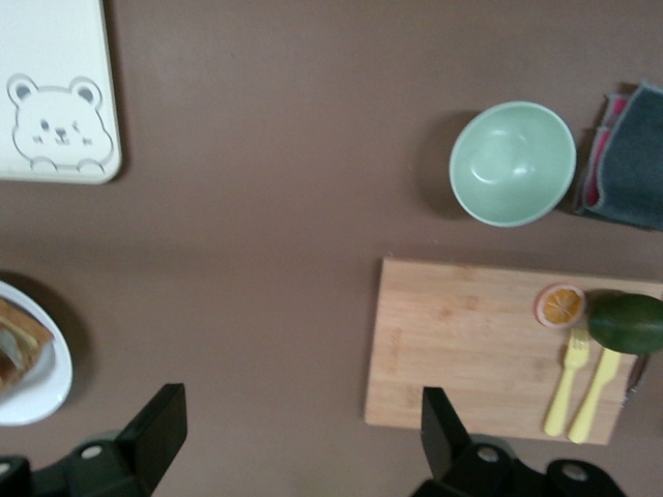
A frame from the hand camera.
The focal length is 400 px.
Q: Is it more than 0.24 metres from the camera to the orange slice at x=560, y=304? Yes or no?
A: yes
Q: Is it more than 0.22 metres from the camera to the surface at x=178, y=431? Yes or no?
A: no
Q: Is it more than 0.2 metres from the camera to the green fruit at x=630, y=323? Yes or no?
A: yes
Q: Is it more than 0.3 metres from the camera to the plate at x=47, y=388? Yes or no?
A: yes
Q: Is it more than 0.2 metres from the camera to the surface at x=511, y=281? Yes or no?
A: yes
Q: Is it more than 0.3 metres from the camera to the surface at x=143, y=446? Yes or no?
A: no
